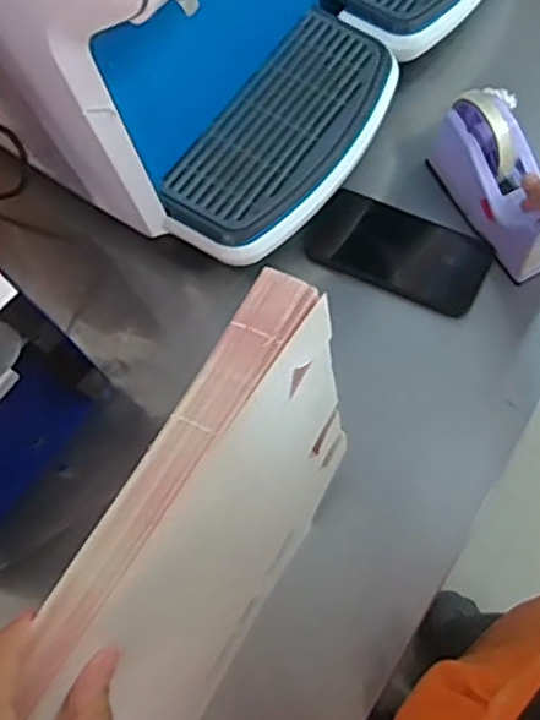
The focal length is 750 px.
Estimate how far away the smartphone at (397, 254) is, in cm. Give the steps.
Edge pixels: (313, 219), (481, 286)
True size across the view ~ 17.3 cm
Size in the image = sqrt((481 - 313)**2 + (286 - 219)**2) = 181 px
Distance = focal length * true size / size in the image = 750 * 17.3 / 181 = 71.7 cm
